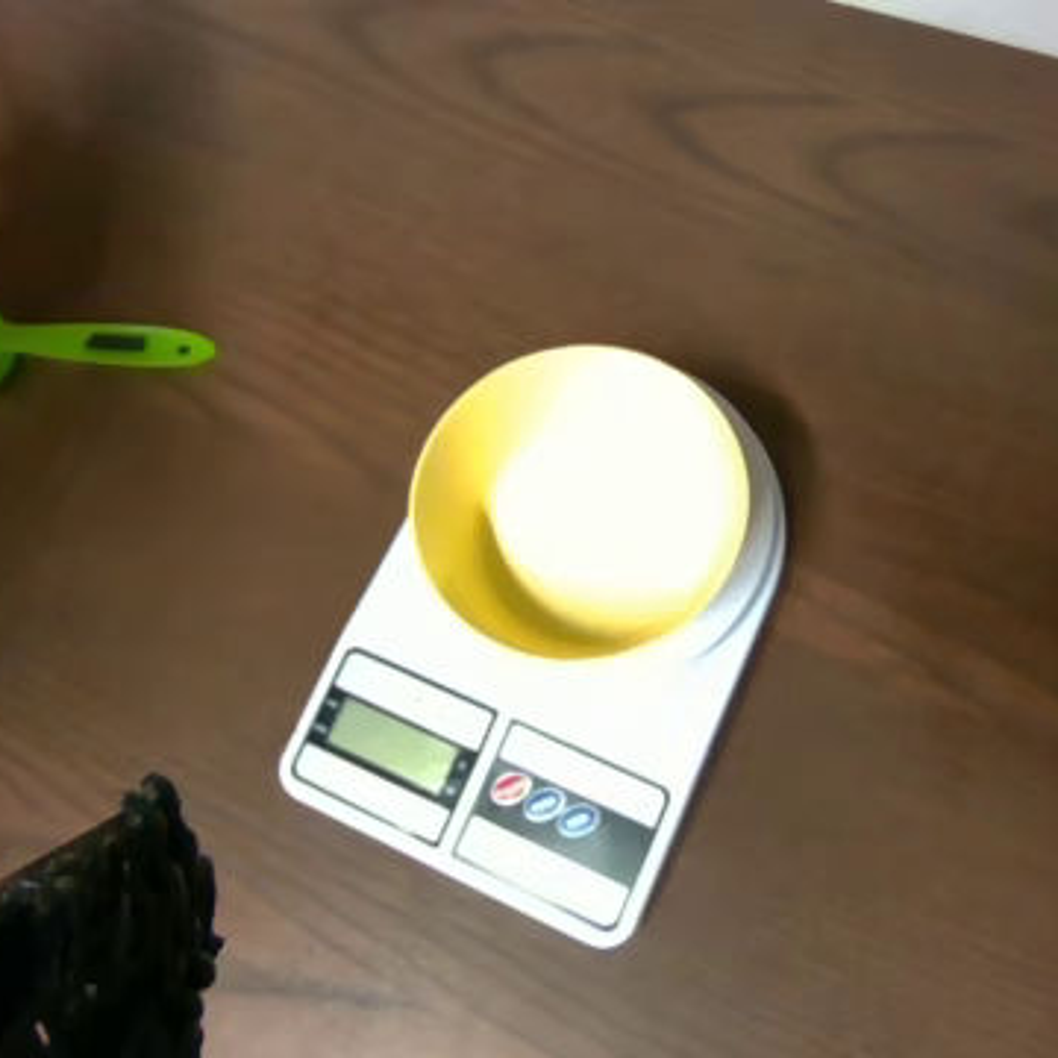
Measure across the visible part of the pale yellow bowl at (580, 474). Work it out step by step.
True size ≈ 11.4 cm
Opposite edges: (580, 348), (580, 656)
Size in the image = 656 - 348 = 308 px
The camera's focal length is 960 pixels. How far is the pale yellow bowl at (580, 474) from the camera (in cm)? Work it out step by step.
Distance from the camera = focal length × true size / size in the image = 960 × 11.4 / 308 = 35.5 cm
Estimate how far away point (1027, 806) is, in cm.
36.5
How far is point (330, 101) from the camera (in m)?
0.51
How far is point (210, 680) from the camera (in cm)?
40.0
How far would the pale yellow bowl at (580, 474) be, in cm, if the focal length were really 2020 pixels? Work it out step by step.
Distance from the camera = focal length × true size / size in the image = 2020 × 11.4 / 308 = 74.8 cm
